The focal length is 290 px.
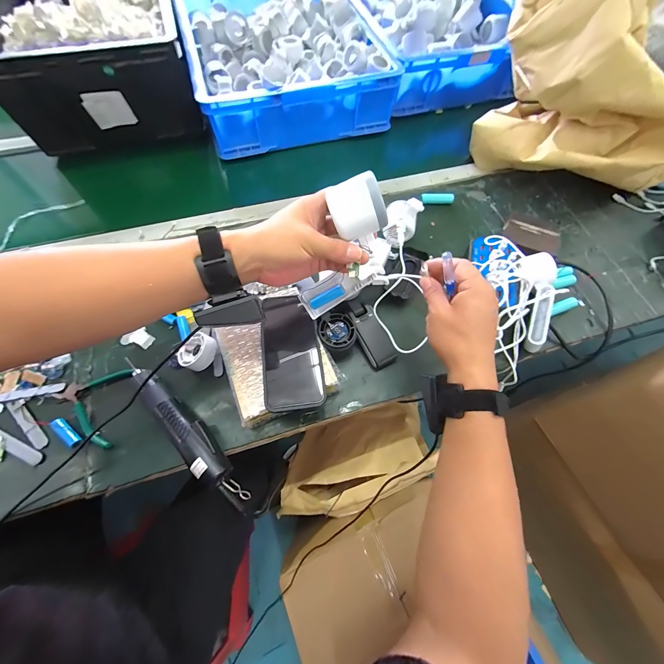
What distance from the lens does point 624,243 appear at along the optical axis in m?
0.563

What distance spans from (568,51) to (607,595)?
115.4 centimetres

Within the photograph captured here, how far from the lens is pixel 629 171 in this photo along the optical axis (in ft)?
1.678

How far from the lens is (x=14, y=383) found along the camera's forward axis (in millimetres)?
417

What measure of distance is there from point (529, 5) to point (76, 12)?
777 mm

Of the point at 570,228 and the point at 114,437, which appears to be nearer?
the point at 114,437

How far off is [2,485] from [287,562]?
20.00 inches

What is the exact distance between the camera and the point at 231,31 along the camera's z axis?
64.0cm

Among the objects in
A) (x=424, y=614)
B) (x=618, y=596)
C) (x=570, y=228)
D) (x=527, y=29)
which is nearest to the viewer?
(x=424, y=614)

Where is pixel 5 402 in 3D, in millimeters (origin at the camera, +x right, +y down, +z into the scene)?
(-456, 98, 400)

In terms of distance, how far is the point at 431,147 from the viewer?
0.776 metres

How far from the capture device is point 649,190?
61.2cm

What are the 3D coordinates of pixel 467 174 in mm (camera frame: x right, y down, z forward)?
(300, -350, 634)

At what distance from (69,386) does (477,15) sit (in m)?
1.224

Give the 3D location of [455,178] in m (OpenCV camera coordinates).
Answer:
(0.272, -0.339, 0.632)

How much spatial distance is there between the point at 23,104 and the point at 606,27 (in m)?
0.974

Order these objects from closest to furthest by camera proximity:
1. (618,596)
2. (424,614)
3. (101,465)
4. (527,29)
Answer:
(424,614)
(101,465)
(527,29)
(618,596)

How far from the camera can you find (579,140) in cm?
52.5

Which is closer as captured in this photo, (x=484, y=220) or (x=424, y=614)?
(x=424, y=614)

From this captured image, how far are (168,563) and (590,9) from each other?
106.9 centimetres

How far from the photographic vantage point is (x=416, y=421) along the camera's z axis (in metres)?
0.726

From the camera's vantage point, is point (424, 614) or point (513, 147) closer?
point (424, 614)

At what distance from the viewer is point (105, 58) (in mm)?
504
